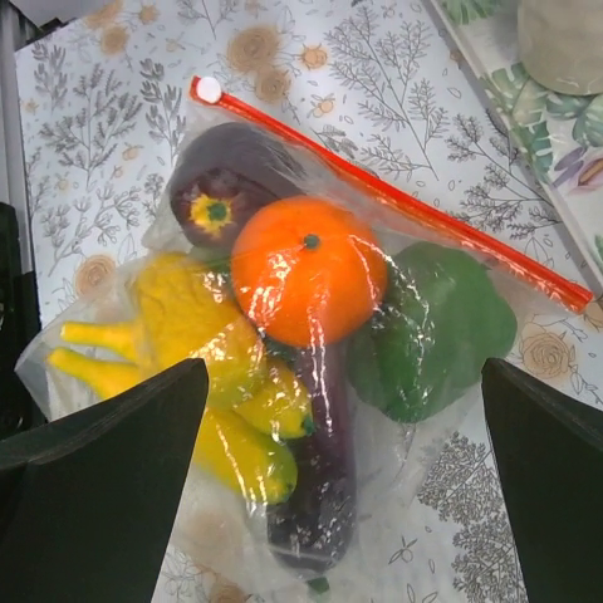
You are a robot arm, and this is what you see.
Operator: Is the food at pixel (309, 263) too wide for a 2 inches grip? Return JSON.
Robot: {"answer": true}
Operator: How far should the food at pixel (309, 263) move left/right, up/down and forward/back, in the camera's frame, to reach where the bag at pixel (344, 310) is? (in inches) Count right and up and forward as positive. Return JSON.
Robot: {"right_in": 0.6, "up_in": -0.8, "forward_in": 0.3}
